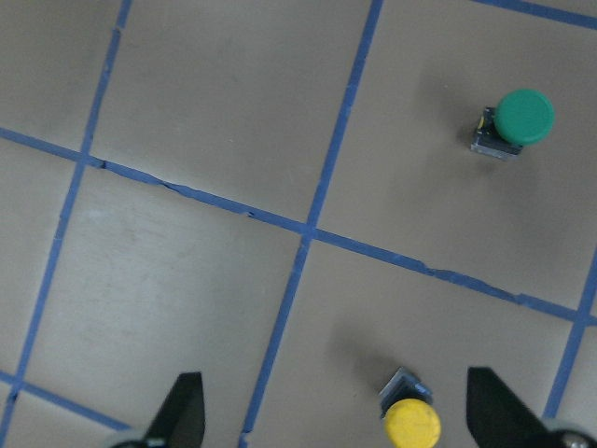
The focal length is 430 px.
To be in line with the yellow button located at (411, 422), the fingertips should slide 66 millimetres to the right.
The approach-axis offset between the TCP and the yellow button located at (411, 422) is 137 millimetres.
From the hand camera's perspective, the yellow button located at (411, 422) is offset from the gripper centerline by 95 millimetres down.
